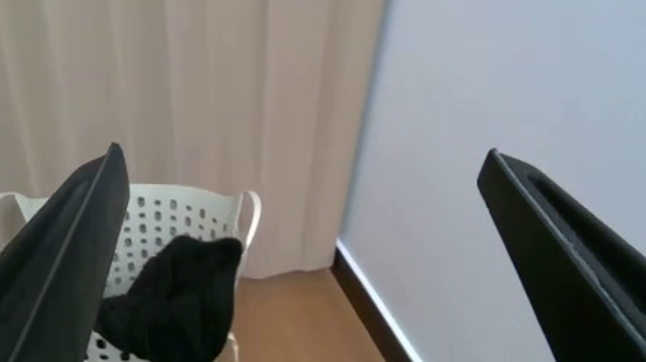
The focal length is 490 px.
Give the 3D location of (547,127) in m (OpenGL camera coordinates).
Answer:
(0.287, 0.069, -0.674)

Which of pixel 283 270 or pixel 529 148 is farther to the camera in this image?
pixel 283 270

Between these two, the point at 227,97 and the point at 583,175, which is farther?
the point at 227,97

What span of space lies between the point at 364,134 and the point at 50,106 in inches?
24.75

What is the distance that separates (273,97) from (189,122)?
0.172 metres

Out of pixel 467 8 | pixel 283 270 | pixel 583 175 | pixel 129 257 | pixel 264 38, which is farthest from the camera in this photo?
pixel 283 270

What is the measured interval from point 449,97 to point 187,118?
47.4 centimetres

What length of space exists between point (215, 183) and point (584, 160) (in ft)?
2.221

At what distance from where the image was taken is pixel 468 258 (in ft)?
2.754

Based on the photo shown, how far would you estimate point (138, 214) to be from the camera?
101.2 cm

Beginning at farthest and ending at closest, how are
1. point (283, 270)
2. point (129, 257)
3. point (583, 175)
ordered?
point (283, 270) > point (129, 257) > point (583, 175)

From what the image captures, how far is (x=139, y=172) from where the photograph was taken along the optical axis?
0.977 m

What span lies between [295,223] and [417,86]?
447mm

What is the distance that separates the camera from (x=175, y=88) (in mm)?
888

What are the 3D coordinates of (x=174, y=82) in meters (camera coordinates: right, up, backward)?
(-0.273, 0.181, -0.879)

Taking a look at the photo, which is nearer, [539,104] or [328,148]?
[539,104]

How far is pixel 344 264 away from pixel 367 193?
22.2cm

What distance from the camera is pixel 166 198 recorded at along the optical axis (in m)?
1.008

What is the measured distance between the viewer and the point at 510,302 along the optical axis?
0.761 metres

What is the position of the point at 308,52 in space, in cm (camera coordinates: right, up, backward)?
(-3.1, 24.6, -95.0)

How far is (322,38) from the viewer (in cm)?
95.2

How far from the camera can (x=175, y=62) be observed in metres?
0.860

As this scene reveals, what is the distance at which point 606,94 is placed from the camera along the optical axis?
597 mm
